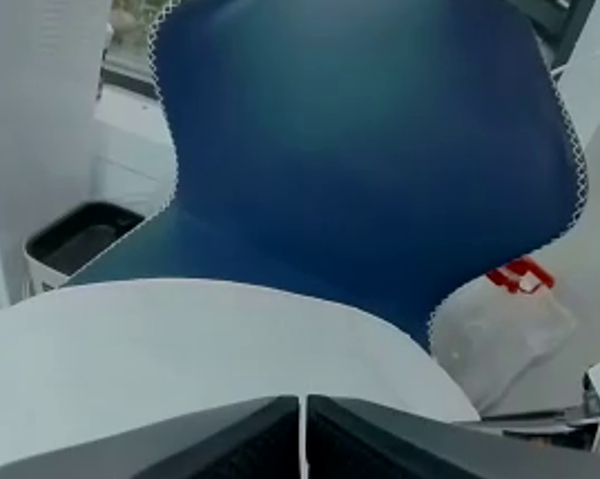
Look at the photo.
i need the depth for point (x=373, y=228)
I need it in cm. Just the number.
37.1
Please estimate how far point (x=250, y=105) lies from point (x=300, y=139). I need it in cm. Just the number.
6.4
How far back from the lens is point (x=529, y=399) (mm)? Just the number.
540
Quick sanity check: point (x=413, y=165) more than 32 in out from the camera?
no
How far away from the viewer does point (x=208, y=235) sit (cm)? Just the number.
41.7
